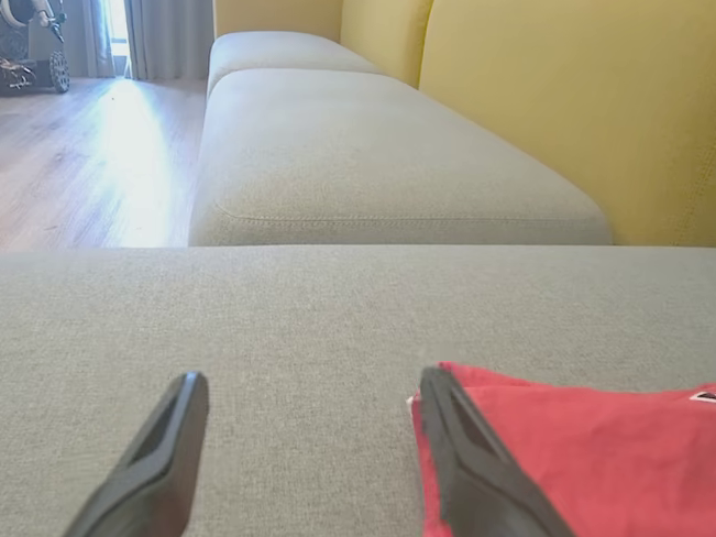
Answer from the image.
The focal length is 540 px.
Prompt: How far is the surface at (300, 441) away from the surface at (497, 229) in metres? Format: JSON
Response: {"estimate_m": 0.516}

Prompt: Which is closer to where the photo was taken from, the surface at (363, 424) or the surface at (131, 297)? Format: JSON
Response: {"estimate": "surface at (363, 424)"}

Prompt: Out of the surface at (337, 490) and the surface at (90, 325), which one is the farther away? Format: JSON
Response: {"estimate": "surface at (90, 325)"}

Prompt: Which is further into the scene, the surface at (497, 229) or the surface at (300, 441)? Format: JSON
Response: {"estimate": "surface at (497, 229)"}

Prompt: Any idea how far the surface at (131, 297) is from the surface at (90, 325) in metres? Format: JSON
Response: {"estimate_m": 0.043}

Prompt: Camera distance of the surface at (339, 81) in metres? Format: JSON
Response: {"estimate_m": 1.401}

